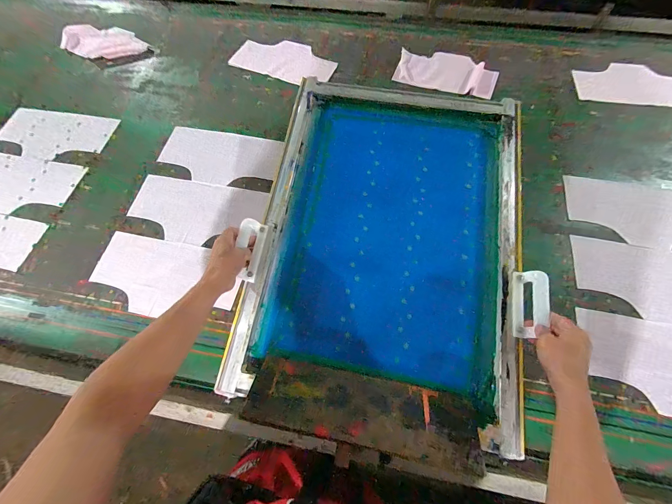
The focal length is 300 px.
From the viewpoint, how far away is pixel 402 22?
1019 millimetres

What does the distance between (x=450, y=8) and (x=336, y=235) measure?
100.4 centimetres

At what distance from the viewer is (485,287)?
58.6 cm

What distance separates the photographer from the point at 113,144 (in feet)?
2.71

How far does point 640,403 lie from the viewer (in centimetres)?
52.1

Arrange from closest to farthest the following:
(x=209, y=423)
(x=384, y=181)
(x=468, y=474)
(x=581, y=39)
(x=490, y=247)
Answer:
(x=468, y=474) < (x=209, y=423) < (x=490, y=247) < (x=384, y=181) < (x=581, y=39)

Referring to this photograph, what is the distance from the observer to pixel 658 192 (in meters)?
0.69

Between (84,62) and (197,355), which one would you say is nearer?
(197,355)

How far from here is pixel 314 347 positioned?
56.1 cm

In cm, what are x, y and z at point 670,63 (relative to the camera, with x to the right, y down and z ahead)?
(101.9, -57.6, 90.4)

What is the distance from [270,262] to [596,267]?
0.69 meters

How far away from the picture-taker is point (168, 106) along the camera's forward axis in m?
0.89

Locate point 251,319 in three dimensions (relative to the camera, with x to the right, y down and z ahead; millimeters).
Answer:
(-163, 130, 572)

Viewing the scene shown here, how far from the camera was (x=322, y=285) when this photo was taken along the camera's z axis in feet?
2.02

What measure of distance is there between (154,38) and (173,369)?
1129 mm

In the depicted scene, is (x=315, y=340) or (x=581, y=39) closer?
(x=315, y=340)

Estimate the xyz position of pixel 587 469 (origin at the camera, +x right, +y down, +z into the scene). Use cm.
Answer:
(30.5, 26.3, 36.0)

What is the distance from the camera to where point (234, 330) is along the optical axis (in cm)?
56.7

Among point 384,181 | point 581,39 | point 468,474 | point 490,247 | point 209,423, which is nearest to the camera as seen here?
point 468,474

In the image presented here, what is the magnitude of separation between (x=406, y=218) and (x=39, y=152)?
103.6 centimetres

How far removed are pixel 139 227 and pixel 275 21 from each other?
0.84 metres

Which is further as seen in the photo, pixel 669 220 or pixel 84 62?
pixel 84 62

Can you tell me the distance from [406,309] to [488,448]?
0.26 m
